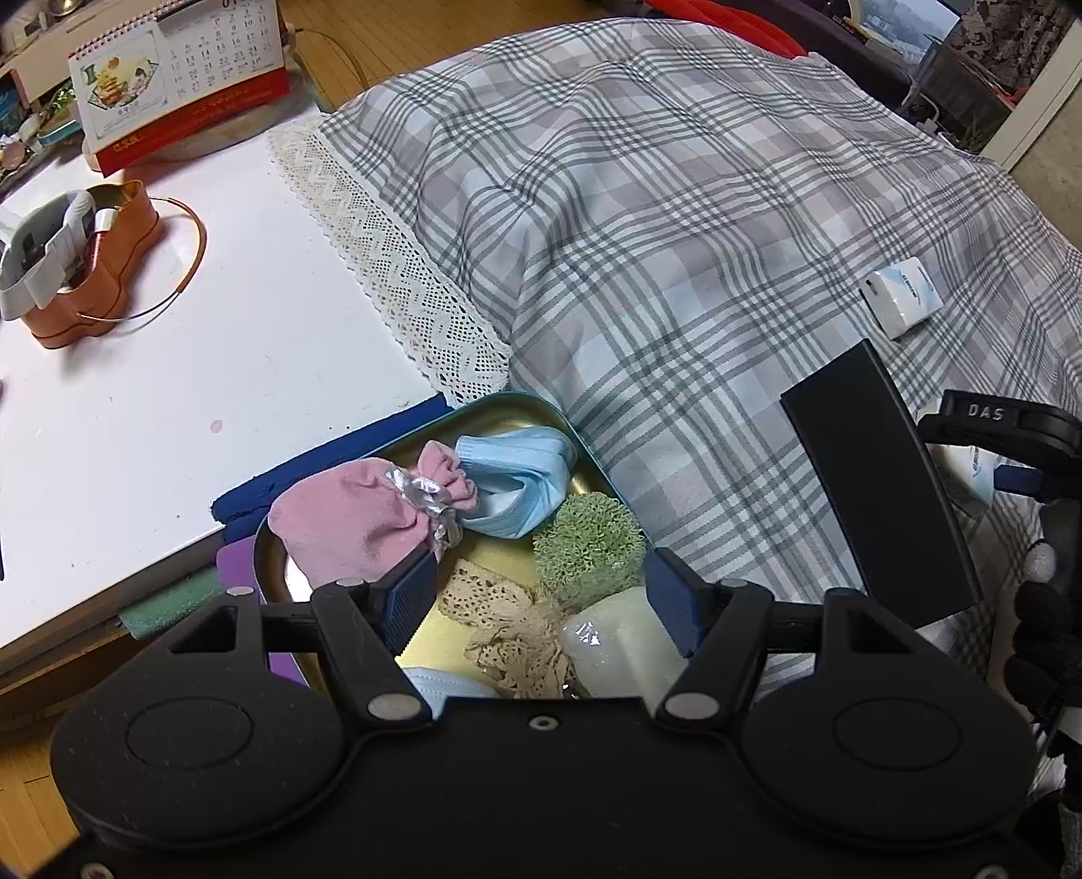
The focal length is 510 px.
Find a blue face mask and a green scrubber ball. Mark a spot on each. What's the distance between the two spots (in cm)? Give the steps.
Blue face mask: at (520, 471), depth ≈ 25.7 cm
Green scrubber ball: at (592, 550), depth ≈ 25.1 cm
Gap across the image ≈ 5.4 cm
Depth gap = 25.7 - 25.1 = 0.6 cm
Distance = sqrt(gap across the image^2 + depth gap^2) = sqrt(5.4^2 + 0.6^2) = 5.4 cm
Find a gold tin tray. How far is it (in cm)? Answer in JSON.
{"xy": [437, 645], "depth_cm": 26.1}
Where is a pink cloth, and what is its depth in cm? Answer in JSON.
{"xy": [343, 520], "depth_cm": 22.3}
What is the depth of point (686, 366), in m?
0.279
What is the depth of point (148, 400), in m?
0.299
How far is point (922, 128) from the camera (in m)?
0.727
